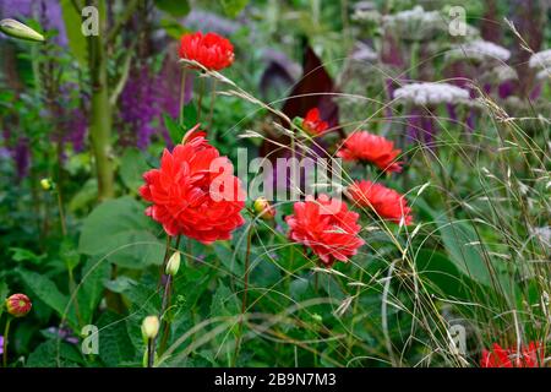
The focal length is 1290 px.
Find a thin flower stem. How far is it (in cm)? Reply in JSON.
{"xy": [244, 294], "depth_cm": 146.2}
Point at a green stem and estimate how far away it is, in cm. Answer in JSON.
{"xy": [101, 118], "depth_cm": 189.9}
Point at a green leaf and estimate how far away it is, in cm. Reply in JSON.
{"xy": [121, 234], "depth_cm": 174.4}
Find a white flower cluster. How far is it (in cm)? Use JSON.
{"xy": [431, 93], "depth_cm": 186.4}
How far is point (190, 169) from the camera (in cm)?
131.9
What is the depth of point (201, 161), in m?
1.327
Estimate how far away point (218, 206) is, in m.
1.327
